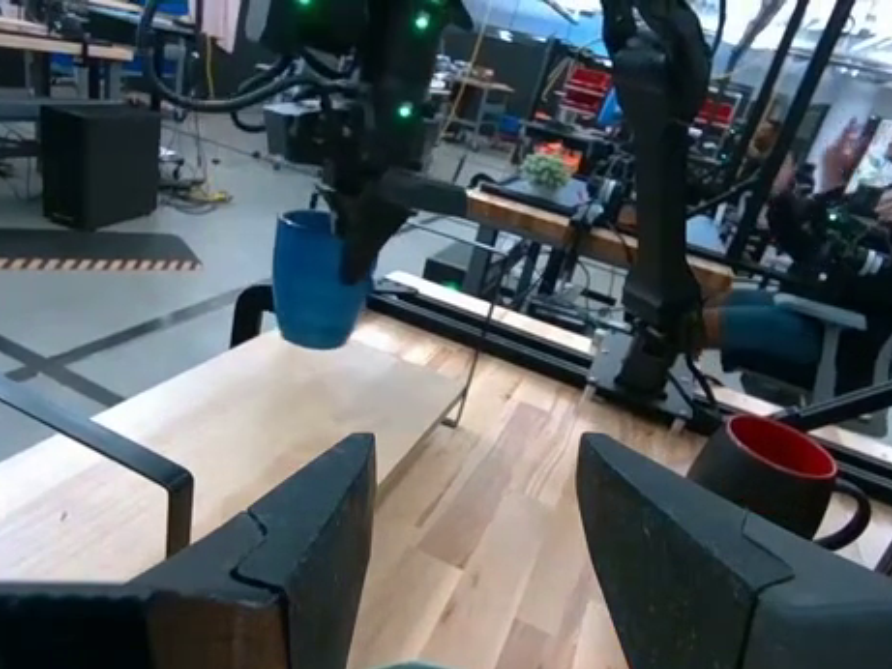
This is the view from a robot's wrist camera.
If the hand keeps moving straight where it points, how far until the fingertips are level with the blue mug at column 320, row 277?

39.5 centimetres

Is the blue mug at column 320, row 277 leftward or rightward of the gripper?

Left

